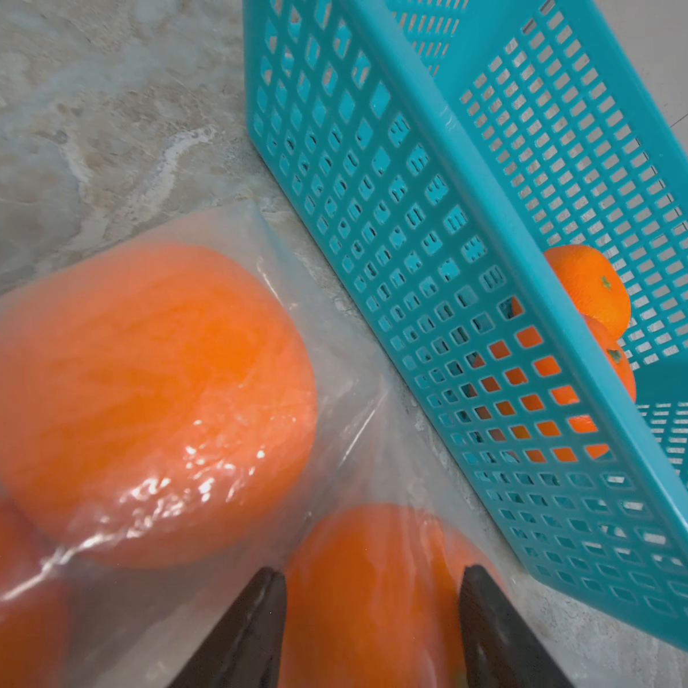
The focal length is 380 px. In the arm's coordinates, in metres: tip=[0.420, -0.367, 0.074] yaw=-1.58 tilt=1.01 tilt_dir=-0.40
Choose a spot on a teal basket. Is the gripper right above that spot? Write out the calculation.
Teal basket: pixel (462, 137)
Spot straight below the gripper: (376, 573)
Gap right in the image ~ 0.003 m
Gap up in the image ~ 0.101 m
Image right, in the arm's axes = (cos(yaw), sin(yaw)) = (cos(-1.58), sin(-1.58)) = (-0.009, -1.000)
Image up, in the arm's axes = (-sin(yaw), cos(yaw)) = (1.000, -0.009)
Move = gap right * image right + gap up * image up = 0.003 * (-0.009, -1.000) + 0.101 * (1.000, -0.009) = (0.101, -0.004) m
New position = tip + move = (0.420, -0.367) + (0.101, -0.004) = (0.521, -0.371) m
Distance to move = sqrt(0.101**2 + (-0.004)**2) = 0.101 m
Lined up (within 0.02 m)? 0.101 >= 0.02, so no
